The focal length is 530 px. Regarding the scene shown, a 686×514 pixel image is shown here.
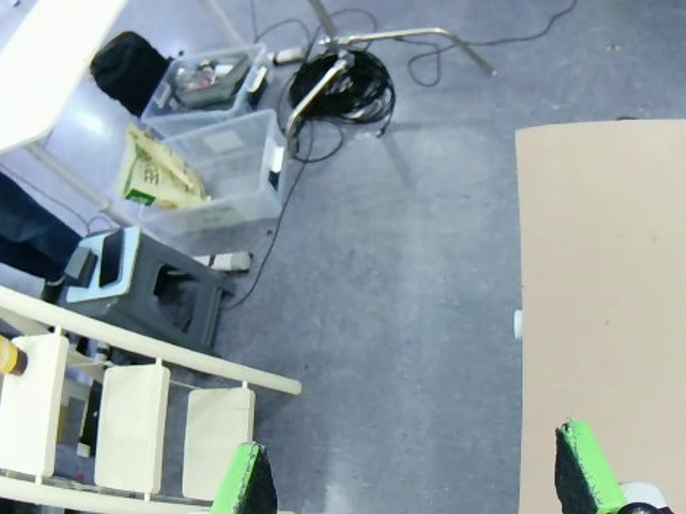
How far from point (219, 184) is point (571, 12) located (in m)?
1.495

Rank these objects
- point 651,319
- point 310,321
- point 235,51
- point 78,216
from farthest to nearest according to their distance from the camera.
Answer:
point 78,216
point 235,51
point 310,321
point 651,319

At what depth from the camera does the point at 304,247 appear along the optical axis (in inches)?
67.11

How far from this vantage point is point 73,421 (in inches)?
69.29

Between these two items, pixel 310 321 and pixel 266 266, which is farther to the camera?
pixel 266 266

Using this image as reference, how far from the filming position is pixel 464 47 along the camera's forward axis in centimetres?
161.7

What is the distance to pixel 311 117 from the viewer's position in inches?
76.90

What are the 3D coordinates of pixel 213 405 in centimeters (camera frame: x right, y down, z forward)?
(-35.8, 39.8, 137.9)

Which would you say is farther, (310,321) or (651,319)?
(310,321)

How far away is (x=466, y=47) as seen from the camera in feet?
5.305

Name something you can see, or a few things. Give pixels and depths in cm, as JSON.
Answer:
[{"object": "pale wooden chair", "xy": [114, 412], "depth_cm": 119.3}]

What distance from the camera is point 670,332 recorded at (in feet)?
1.298

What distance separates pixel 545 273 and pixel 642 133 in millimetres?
196

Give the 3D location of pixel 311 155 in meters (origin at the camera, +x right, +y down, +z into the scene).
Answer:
(-0.115, -0.364, 1.873)

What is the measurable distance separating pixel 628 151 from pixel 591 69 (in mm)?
1348

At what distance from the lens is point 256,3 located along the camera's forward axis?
2.572 m

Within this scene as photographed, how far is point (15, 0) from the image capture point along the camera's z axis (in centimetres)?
456.8

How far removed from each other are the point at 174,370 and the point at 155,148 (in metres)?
0.781
